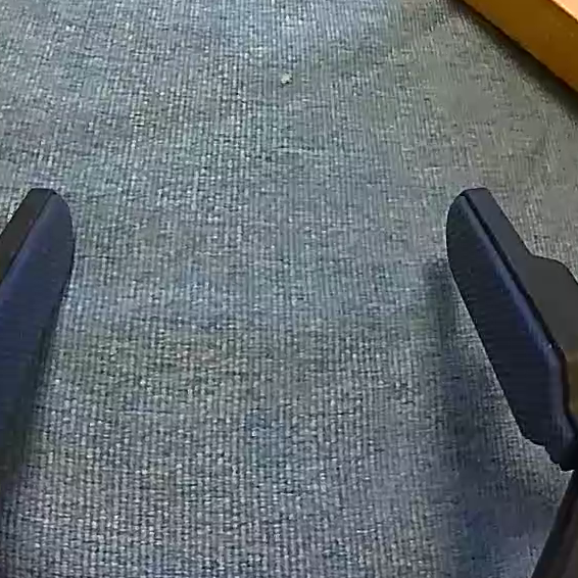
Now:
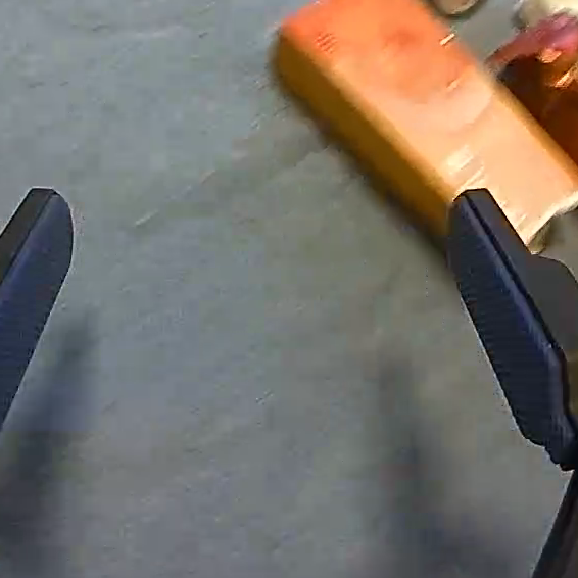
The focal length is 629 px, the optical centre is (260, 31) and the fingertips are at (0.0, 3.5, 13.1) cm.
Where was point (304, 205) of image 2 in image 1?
[440, 69]
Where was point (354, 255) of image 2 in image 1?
[499, 117]
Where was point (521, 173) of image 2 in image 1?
out of view
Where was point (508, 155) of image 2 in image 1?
out of view
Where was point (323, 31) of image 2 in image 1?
out of view
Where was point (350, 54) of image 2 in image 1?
out of view
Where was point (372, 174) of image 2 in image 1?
[507, 37]
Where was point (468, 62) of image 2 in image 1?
out of view
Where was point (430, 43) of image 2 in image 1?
out of view
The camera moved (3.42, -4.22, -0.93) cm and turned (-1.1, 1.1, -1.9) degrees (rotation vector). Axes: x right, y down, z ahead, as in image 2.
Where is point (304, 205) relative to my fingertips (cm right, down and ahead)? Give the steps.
In image 1: (440, 69)
Lens distortion: small
Corrected for the turn = (440, 69) rotated by (1.1, -1.1, 1.9) degrees = (426, 62)
Disparity in y = 62 - 205 = -143 px
Pixels from centre = 62 - 31 = 31 px
Depth = (focal length * move down - pixels from centre * move ahead) / disparity = (629 * (-4.22) - 31 * (-0.93)) / (-143) = (-2654.38 - (-28.83)) / (-143) = -2625.55 / (-143) = 18.4 cm
Right of the camera = (x - centre x) * depth / focal length = (304 - 260) * 18.4 / 629 = 1.3 cm
Down from the camera = (y - centre y) * depth / focal length = (205 - 31) * 18.4 / 629 = 5.1 cm
From the fingertips = (right, down, depth) - fingertips = (1.3, 5.1, 18.4) - (0.0, 3.5, 13.1) = (1.3, 1.6, 5.3) cm
Between the fingers? no
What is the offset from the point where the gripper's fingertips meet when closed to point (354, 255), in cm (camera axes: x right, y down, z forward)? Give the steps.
In image 1: (499, 117)
Lens distortion: significant, but it mostly cancels in the depth
Corrected for the turn = (499, 117) rotated by (1.1, -1.1, 1.9) degrees = (482, 112)
Disparity in y = 112 - 255 = -143 px
Pixels from centre = 112 - 31 = 81 px
Depth = (focal length * move down - pixels from centre * move ahead) / disparity = (629 * (-4.22) - 81 * (-0.93)) / (-143) = (-2654.38 - (-75.33)) / (-143) = -2579.05 / (-143) = 18.0 cm
Right of the camera: about 2.9 cm
Down from the camera: about 6.8 cm
From the fingertips = (right, down, depth) - fingertips = (2.9, 6.8, 18.0) - (0.0, 3.5, 13.1) = (2.9, 3.3, 4.9) cm
Between the fingers? no
